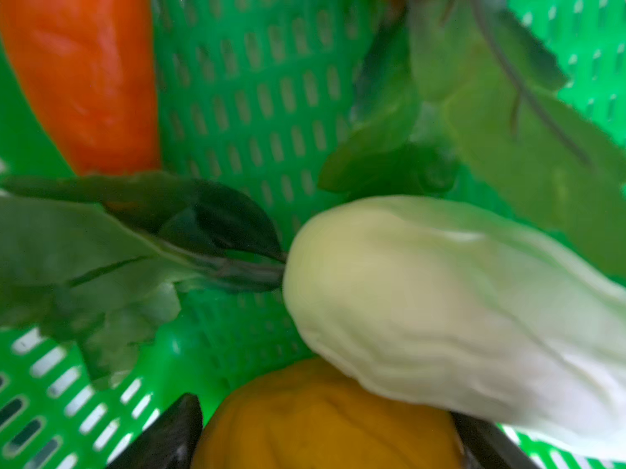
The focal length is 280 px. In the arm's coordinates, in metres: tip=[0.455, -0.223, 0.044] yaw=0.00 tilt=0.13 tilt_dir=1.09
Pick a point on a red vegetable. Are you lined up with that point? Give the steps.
Red vegetable: at (77, 46)
Where the gripper would land: (317, 357)
Offset right in the picture ≈ -0.050 m
Offset up in the picture ≈ 0.097 m
Picture right, in the arm's axes = (cos(yaw), sin(yaw)) = (cos(0.00), sin(0.00)) = (1.000, 0.000)
Picture up, in the arm's axes = (-sin(yaw), cos(yaw)) = (0.000, 1.000)
Move = offset right × picture right + offset up × picture up = -0.050 × (1.000, 0.000) + 0.097 × (0.000, 1.000) = (-0.050, 0.097) m
Goal = tip + move = (0.455, -0.223) + (-0.050, 0.097) = (0.405, -0.126) m
Distance to move = √((-0.050)² + 0.097²) = 0.109 m
Lined up (within 0.02 m)? 0.109 ≥ 0.02, so no
